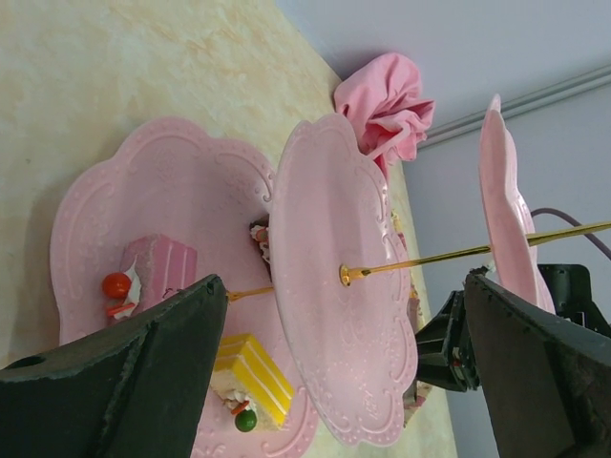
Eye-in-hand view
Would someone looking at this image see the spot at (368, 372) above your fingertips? No.
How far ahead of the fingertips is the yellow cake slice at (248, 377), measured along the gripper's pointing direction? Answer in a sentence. Measured along the approach axis, the fingertips are short of the yellow cake slice at (248, 377) by 18 millimeters.
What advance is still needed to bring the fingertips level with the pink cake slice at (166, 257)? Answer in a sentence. The forward offset of the pink cake slice at (166, 257) from the gripper's fingertips along the gripper's axis is 59 millimeters.
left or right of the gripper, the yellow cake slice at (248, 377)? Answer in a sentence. Measured against the claw, the yellow cake slice at (248, 377) lies left.
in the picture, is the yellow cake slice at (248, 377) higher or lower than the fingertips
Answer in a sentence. The yellow cake slice at (248, 377) is lower in the picture.
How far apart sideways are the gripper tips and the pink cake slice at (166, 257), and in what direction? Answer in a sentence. To line the gripper up with the pink cake slice at (166, 257), it needs to move 102 millimeters to the left.
